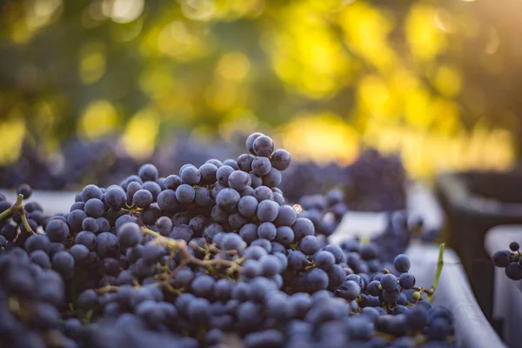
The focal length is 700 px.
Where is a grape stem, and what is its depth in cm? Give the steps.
Position in the image: (186, 254)
Edge pixels: (142, 230), (239, 270)
Size in the image = sqrt((239 - 142)^2 + (270 - 230)^2) = 105 px
Actual size: about 6.3 cm
Depth = focal length * actual size / size in the image = 700 * 6.3 / 105 = 42.0 cm
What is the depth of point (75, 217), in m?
0.447
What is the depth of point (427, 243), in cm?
66.1
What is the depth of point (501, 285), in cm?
54.1
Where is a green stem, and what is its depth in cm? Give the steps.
Position in the image: (438, 271)
Edge pixels: (431, 301), (444, 244)
Size in the image = sqrt((444 - 431)^2 + (301 - 244)^2) = 58 px
Actual size: about 3.9 cm
Depth = focal length * actual size / size in the image = 700 * 3.9 / 58 = 47.1 cm
